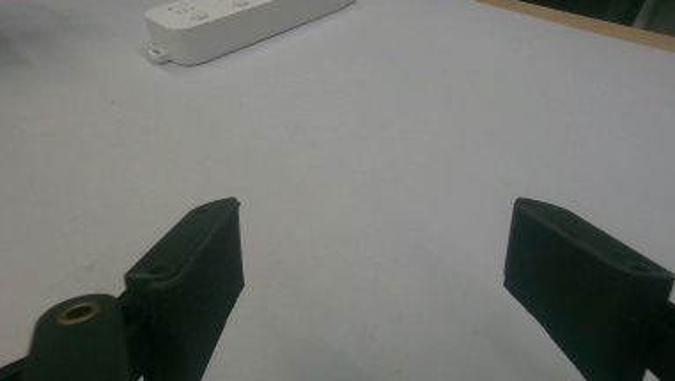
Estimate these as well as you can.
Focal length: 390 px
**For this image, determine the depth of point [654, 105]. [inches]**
10.6 inches.

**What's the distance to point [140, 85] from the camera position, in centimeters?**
29.6 centimeters.

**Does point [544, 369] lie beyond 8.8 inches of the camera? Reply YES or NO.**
NO.

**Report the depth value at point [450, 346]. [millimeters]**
146 millimeters.

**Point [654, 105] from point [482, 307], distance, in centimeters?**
22.3 centimeters.

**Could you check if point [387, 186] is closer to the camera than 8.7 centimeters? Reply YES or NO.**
NO.

